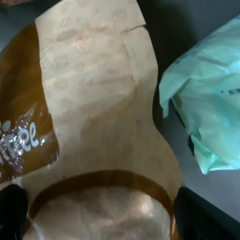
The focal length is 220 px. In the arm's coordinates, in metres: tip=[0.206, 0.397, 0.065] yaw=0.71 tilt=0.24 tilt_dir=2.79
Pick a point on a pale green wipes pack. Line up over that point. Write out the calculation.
Pale green wipes pack: pixel (231, 100)
Going straight down, the gripper lands at: (96, 197)
Offset right in the picture ≈ 0.048 m
Offset up in the picture ≈ 0.044 m
Picture right, in the arm's axes = (cos(yaw), sin(yaw)) = (cos(0.71), sin(0.71)) = (0.758, 0.652)
Picture up, in the arm's axes = (-sin(yaw), cos(yaw)) = (-0.652, 0.758)
Move = offset right × picture right + offset up × picture up = 0.048 × (0.758, 0.652) + 0.044 × (-0.652, 0.758) = (0.008, 0.065) m
Goal = tip + move = (0.206, 0.397) + (0.008, 0.065) = (0.214, 0.462) m
Length of the move = √(0.008² + 0.065²) = 0.065 m
Lined up before moving (within 0.02 m)? 0.065 ≥ 0.02, so no
